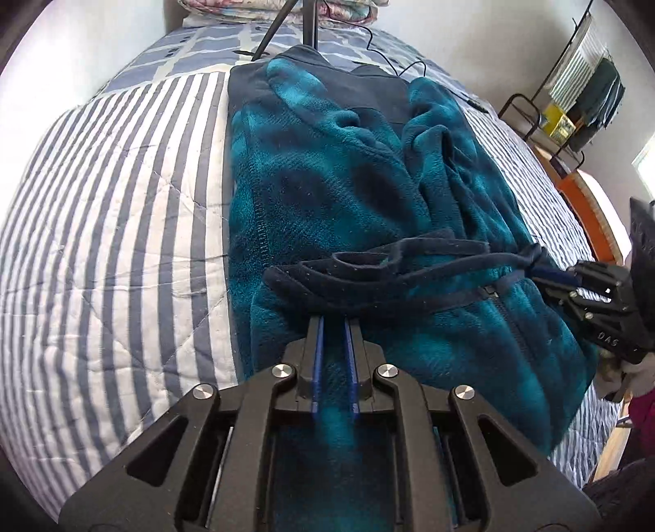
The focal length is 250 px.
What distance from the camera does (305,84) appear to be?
20.3cm

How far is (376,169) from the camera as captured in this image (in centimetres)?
15.8

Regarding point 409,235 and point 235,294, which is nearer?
point 235,294

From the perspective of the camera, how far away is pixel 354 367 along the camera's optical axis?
0.265 feet

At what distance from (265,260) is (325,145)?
0.091 m

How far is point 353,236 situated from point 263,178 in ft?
0.210

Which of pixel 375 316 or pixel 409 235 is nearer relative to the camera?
pixel 375 316

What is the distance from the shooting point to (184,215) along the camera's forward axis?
0.155 meters

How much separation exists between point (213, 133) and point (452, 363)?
0.877ft

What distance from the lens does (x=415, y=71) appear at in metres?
0.532

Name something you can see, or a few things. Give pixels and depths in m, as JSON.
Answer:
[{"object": "striped bed", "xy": [123, 197], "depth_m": 0.151}]

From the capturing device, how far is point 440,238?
0.151 meters

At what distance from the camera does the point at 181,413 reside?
55 mm

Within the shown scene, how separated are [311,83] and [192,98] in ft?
0.501

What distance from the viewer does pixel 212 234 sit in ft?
0.499

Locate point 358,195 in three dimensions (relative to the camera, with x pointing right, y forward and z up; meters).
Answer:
(0.020, 0.153, 0.040)

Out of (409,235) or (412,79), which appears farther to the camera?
(412,79)

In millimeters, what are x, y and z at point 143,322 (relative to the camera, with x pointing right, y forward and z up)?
(-107, 116, -37)
